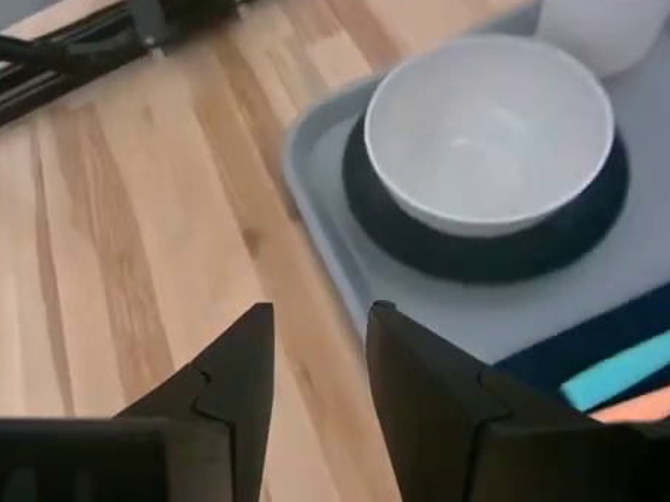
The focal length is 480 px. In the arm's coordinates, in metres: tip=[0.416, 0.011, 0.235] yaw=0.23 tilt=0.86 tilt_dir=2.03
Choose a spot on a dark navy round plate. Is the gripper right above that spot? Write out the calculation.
Dark navy round plate: at (504, 259)
Where the gripper would land: (381, 426)
Offset right in the image ≈ 0.092 m
Offset up in the image ≈ 0.098 m
Image right, in the arm's axes = (cos(yaw), sin(yaw)) = (cos(0.23), sin(0.23)) = (0.974, 0.228)
Image up, in the arm's axes = (-sin(yaw), cos(yaw)) = (-0.228, 0.974)
Move = offset right × image right + offset up × image up = 0.092 × (0.974, 0.228) + 0.098 × (-0.228, 0.974) = (0.067, 0.116) m
New position = tip + move = (0.416, 0.011) + (0.067, 0.116) = (0.483, 0.127) m
Distance to move = √(0.067² + 0.116²) = 0.134 m
Lined up (within 0.02 m)? 0.134 ≥ 0.02, so no
